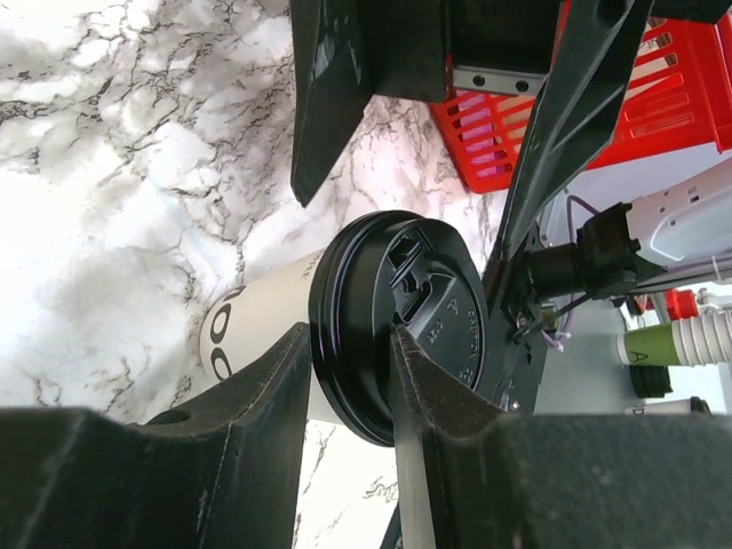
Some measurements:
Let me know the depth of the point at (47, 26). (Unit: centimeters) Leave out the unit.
20.1

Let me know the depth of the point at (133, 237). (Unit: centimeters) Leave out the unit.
21.0

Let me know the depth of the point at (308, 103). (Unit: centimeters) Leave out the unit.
18.0

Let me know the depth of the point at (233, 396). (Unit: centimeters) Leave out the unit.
8.7

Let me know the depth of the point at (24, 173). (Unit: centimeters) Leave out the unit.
18.2

